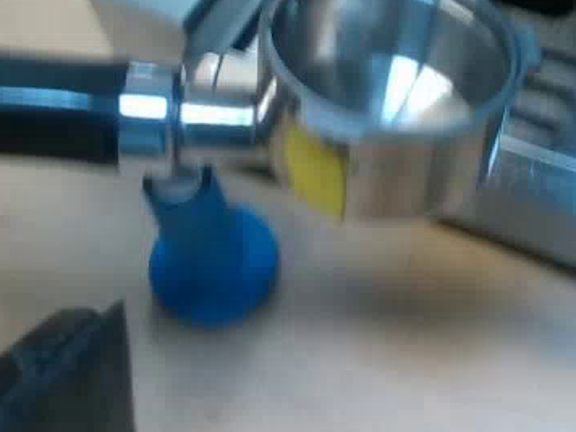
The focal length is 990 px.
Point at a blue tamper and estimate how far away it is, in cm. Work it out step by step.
Pixel: (216, 256)
Edge pixels: (153, 250), (275, 243)
Apparent size = sqrt((275 - 153)**2 + (250 - 243)**2) = 122 px
Actual size ~ 4.8 cm
Distance = focal length * actual size / apparent size = 990 * 4.8 / 122 = 39.0 cm
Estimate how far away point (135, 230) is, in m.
0.41
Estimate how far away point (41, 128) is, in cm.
22.4
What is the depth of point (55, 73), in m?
0.23
